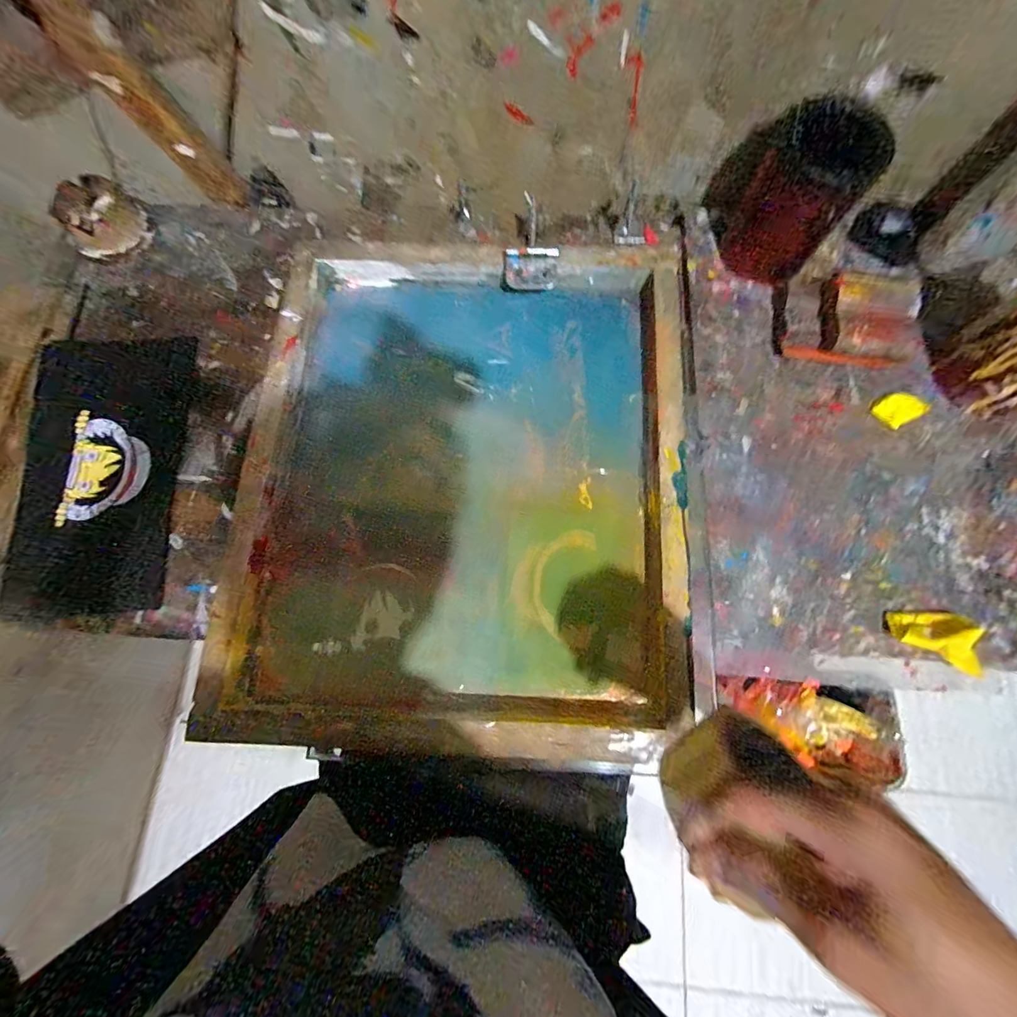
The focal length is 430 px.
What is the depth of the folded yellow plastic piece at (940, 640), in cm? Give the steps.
Endpoints: (882, 618), (983, 668)
Real size: about 11.1 cm
Apparent size = sqrt((983 - 882)^2 + (668 - 618)^2) = 113 px
Depth = focal length * real size / apparent size = 430 * 11.1 / 113 = 42.2 cm
